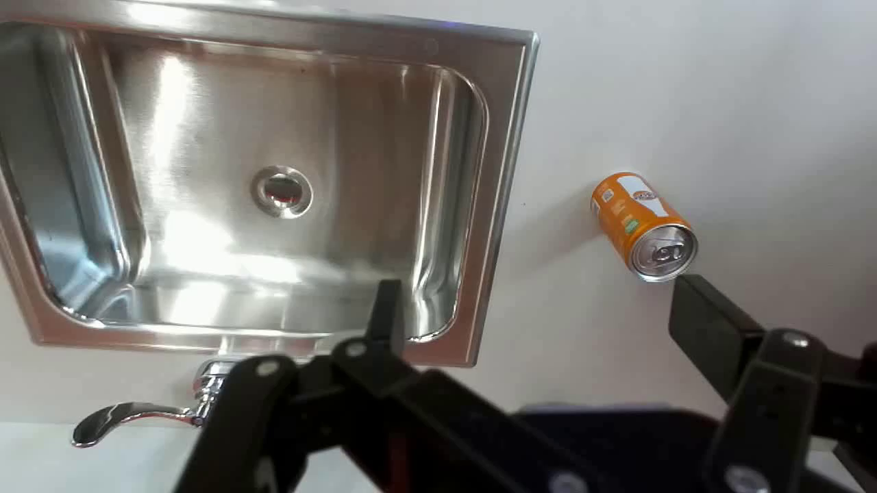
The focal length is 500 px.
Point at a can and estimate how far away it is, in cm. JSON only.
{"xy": [649, 233], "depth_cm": 38.7}
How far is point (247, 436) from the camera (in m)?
0.086
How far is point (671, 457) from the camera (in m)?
0.082
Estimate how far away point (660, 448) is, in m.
0.084
